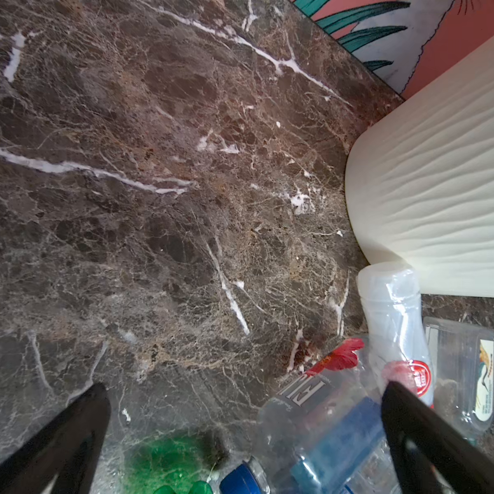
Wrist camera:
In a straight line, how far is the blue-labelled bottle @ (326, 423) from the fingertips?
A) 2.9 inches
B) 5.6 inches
B) 5.6 inches

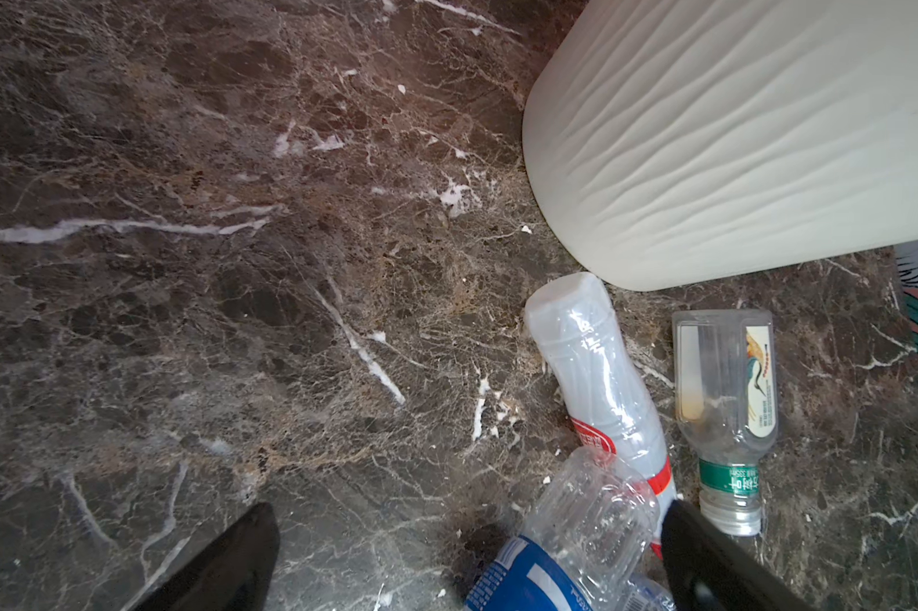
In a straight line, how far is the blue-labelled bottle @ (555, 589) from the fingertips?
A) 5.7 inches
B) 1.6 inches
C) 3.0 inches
A) 5.7 inches

